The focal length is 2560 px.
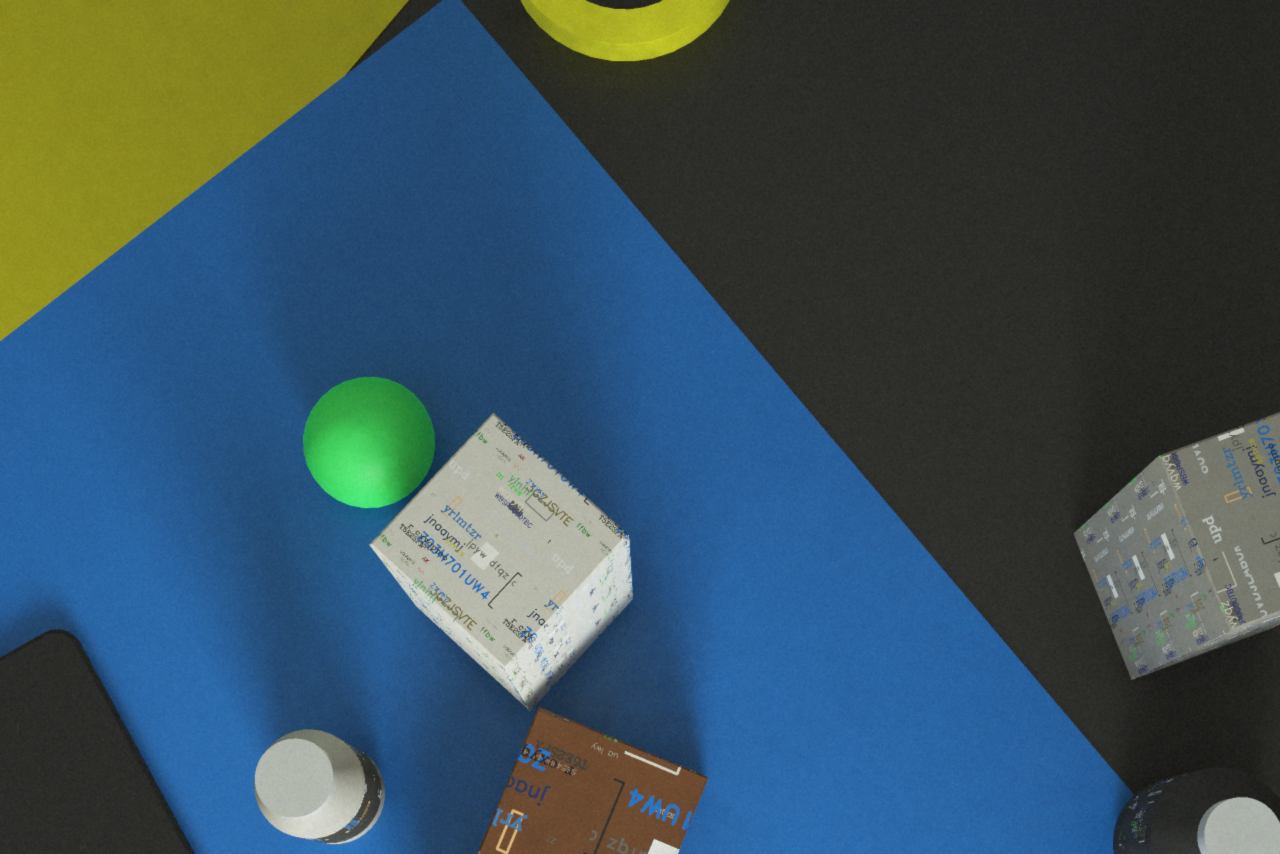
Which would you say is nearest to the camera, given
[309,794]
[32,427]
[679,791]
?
[309,794]

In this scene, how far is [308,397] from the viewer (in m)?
1.140

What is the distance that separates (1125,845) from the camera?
1.071 m

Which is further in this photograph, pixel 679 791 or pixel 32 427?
pixel 32 427

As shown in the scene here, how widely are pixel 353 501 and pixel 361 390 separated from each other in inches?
1.89

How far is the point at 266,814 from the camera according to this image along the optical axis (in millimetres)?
1011

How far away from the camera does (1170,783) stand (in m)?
1.034

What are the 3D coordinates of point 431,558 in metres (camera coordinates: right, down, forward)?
(-0.076, 0.048, 0.932)

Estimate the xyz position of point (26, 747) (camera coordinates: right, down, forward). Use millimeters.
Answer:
(-265, 138, 1103)

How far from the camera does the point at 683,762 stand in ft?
3.638

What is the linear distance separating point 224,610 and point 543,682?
0.153 metres

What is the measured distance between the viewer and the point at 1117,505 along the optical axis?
1.027 m

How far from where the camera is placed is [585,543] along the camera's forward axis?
933 millimetres

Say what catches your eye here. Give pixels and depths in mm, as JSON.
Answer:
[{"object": "ball", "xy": [369, 442], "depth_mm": 1079}, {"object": "bottle", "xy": [318, 787], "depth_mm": 978}]

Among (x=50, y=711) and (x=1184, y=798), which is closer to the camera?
(x=1184, y=798)

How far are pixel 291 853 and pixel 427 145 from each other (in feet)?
1.055

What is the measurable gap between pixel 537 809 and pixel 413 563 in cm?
16.3

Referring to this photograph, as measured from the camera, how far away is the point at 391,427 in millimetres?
1082
